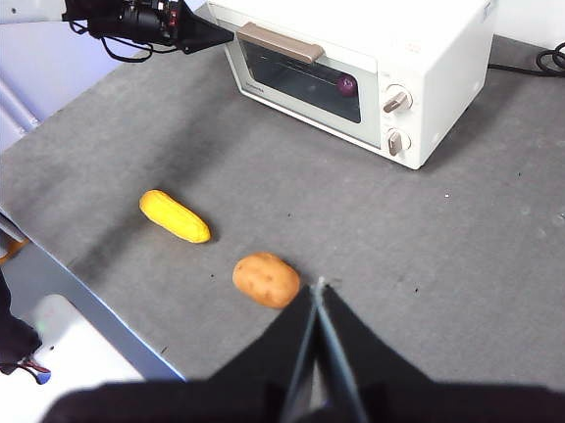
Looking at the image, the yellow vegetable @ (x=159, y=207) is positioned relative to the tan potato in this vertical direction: up.
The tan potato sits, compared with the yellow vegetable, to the right in the photo.
